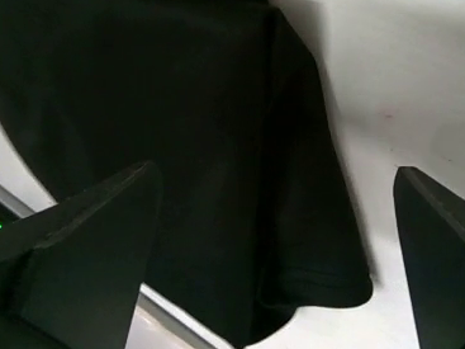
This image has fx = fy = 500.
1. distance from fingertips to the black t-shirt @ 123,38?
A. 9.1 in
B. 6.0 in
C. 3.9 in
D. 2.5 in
C
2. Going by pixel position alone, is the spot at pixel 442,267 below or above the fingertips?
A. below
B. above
A
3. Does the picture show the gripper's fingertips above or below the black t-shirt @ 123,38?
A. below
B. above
A
